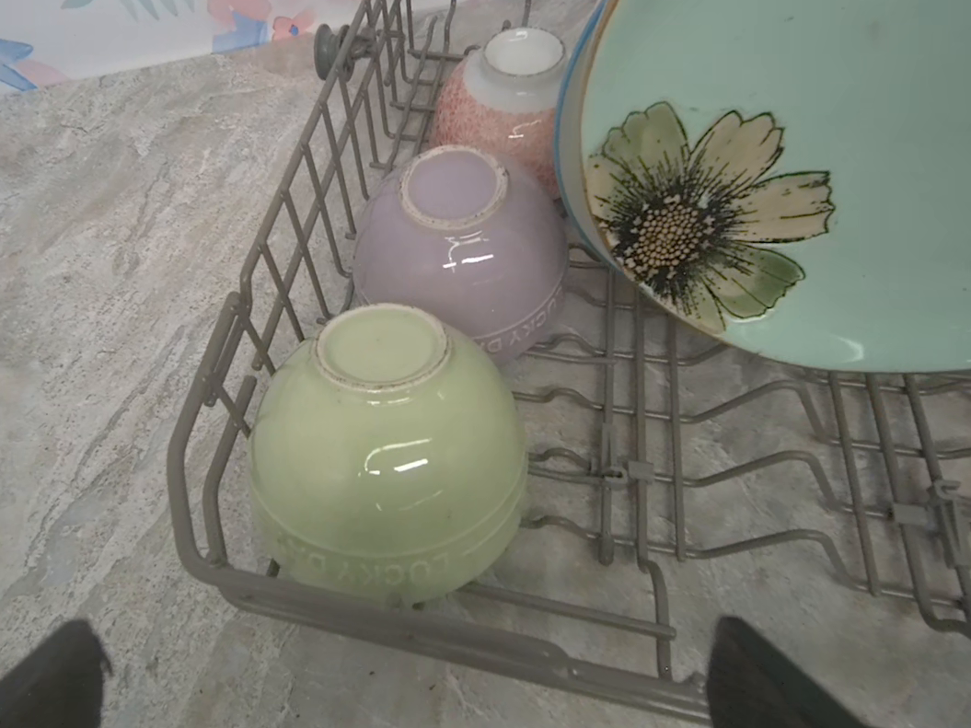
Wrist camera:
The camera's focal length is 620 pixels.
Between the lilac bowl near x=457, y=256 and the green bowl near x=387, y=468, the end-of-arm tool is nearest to the green bowl.
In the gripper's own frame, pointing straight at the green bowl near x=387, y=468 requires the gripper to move down.
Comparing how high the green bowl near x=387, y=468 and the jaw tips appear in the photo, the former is higher.
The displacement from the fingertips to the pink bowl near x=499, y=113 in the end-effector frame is 6 centimeters to the right, 2 centimeters up and 27 centimeters forward.
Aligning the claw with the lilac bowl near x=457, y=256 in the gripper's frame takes 3 centimeters to the right and 2 centimeters down.
